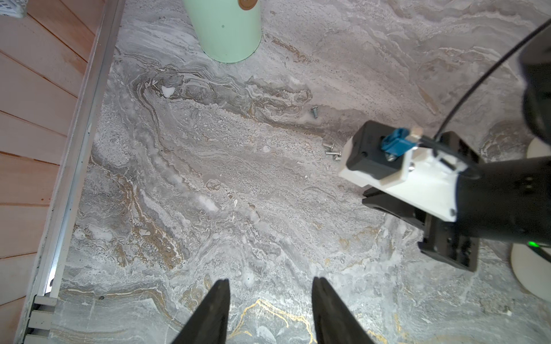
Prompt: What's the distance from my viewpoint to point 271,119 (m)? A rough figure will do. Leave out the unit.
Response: 0.30

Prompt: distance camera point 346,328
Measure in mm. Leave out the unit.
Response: 62

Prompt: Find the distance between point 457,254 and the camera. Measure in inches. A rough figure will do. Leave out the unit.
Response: 6

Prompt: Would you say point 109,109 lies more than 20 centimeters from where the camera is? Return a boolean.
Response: True

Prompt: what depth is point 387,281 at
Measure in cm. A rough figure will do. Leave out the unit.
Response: 26

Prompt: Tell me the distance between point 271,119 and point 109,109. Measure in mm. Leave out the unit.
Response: 253

